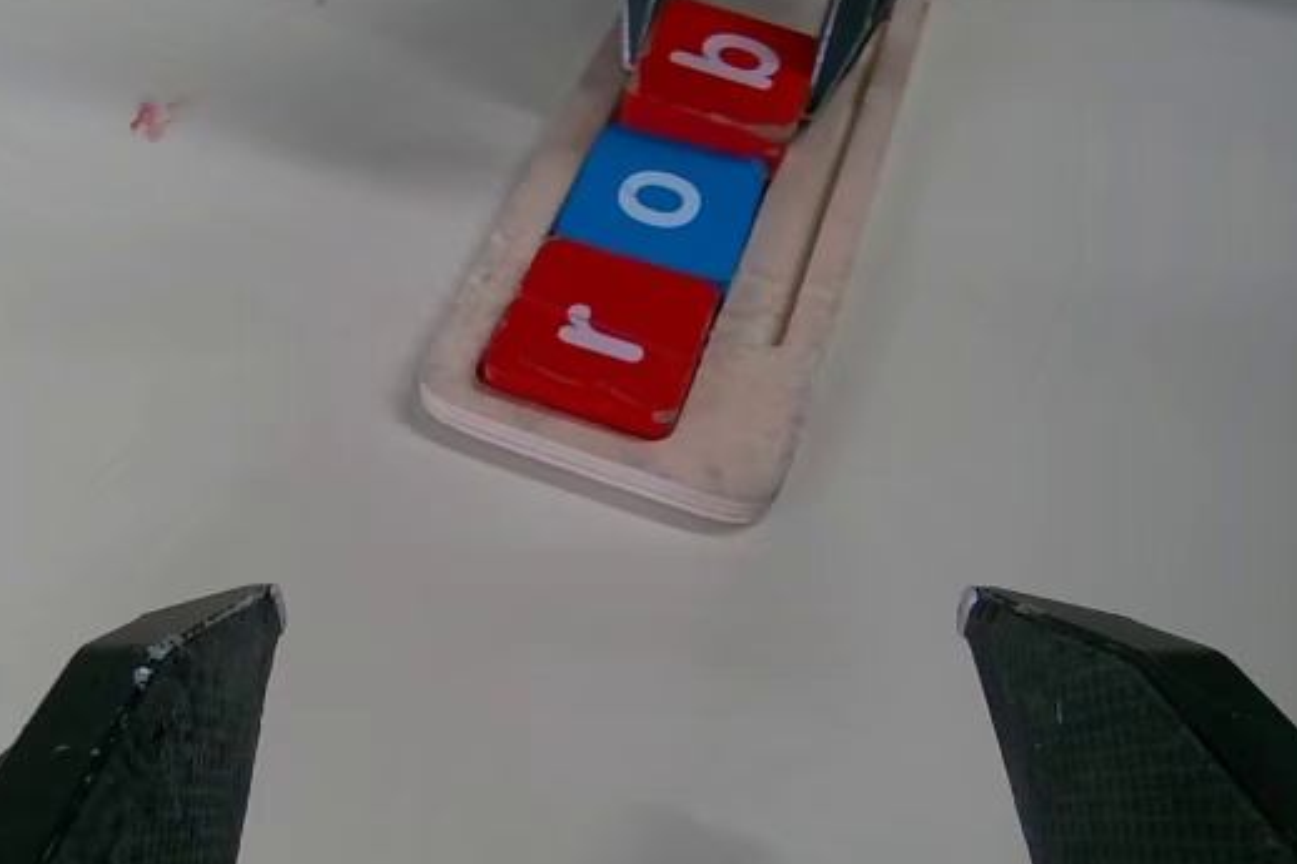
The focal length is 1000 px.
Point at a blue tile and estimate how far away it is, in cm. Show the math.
Position in the image: (667, 204)
Edges: (581, 175), (751, 226)
Size in the image = sqrt((751 - 581)^2 + (226 - 175)^2) = 177 px
Physical size: about 3.0 cm
Depth = focal length * physical size / size in the image = 1000 * 3.0 / 177 = 16.9 cm
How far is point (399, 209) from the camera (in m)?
0.169
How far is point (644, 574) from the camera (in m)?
0.143
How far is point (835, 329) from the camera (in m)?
0.168
